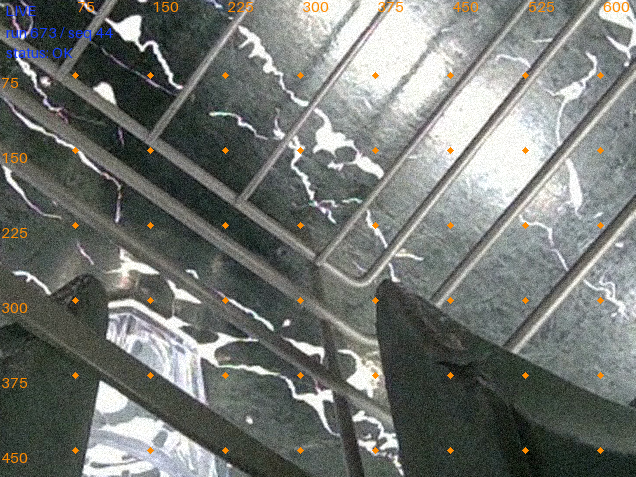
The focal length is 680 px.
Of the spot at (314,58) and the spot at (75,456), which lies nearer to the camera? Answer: spot at (75,456)
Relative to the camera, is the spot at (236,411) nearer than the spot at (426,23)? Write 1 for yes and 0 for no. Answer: 0
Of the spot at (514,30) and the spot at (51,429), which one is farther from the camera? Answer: spot at (514,30)
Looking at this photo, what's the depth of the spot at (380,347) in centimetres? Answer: 15.6
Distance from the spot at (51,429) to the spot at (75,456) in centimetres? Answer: 1.8
